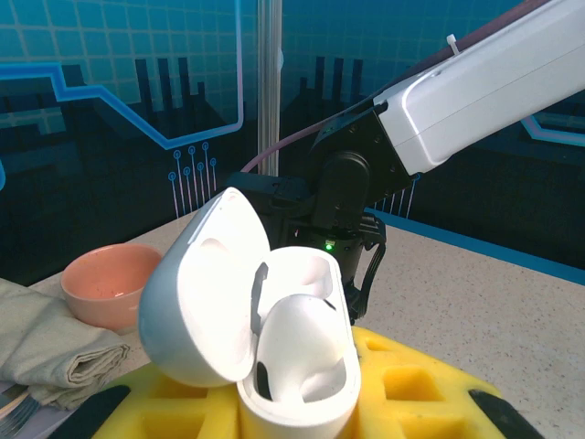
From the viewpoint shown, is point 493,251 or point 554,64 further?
point 493,251

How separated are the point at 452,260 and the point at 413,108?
462 millimetres

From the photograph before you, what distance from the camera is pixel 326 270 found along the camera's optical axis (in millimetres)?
95

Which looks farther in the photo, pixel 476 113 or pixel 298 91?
pixel 298 91

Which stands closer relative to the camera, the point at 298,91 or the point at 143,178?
the point at 143,178

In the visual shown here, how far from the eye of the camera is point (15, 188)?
47.5cm

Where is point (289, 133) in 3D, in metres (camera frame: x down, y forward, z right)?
(-0.204, 0.857, -0.008)

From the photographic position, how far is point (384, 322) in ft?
1.550

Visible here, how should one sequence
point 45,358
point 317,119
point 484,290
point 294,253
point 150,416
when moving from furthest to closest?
point 317,119 > point 484,290 > point 45,358 > point 294,253 > point 150,416

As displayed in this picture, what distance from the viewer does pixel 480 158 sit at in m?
0.644

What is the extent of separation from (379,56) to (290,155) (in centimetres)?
30.8

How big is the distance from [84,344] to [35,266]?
0.225m

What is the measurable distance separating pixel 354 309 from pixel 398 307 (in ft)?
0.617

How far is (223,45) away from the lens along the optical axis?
705mm

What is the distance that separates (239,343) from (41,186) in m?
0.560

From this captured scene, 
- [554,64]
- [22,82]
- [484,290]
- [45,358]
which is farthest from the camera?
[484,290]

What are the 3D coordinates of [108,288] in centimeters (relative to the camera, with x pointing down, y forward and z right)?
(9.3, 47.5, -24.7)

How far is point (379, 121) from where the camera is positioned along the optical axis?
0.224 metres

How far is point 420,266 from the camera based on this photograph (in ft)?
1.942

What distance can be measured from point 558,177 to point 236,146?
625mm

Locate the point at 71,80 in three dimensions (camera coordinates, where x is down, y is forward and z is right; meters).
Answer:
(-0.195, 0.495, -0.311)

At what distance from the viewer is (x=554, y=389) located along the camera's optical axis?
0.388 meters

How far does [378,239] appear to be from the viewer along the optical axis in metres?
0.282
